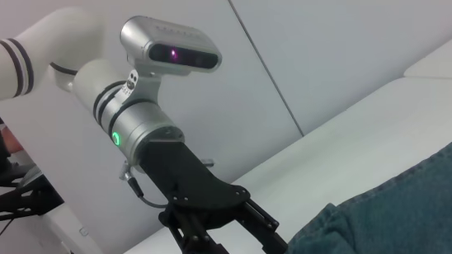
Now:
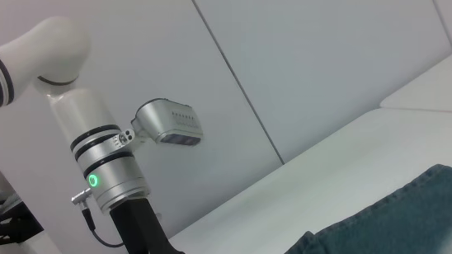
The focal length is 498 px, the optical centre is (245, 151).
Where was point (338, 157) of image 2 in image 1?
[360, 128]
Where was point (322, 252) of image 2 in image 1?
[344, 225]
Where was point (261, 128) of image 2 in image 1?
[280, 99]
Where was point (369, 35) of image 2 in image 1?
[392, 2]
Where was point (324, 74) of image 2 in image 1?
[345, 43]
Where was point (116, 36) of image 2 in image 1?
[132, 5]
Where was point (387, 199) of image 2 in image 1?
[412, 170]
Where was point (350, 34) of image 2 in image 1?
[373, 0]
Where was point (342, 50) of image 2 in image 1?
[365, 18]
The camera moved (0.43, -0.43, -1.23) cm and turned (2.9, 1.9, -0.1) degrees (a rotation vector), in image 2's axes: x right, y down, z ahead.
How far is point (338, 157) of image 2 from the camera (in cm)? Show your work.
In image 1: (360, 128)
Lens distortion: small
Without the rotation = (360, 128) rotated by (-2.9, -1.9, 0.1) degrees = (343, 153)
Shift in x = 343 − 338 = 5 px, too small to triangulate
Estimated depth ≈ 79.1 cm
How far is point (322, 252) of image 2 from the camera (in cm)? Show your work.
In image 1: (344, 225)
Lens distortion: small
Without the rotation = (344, 225) rotated by (-2.9, -1.9, 0.1) degrees = (328, 251)
Shift in x = 328 − 322 = 6 px, too small to triangulate
Estimated depth ≈ 52.8 cm
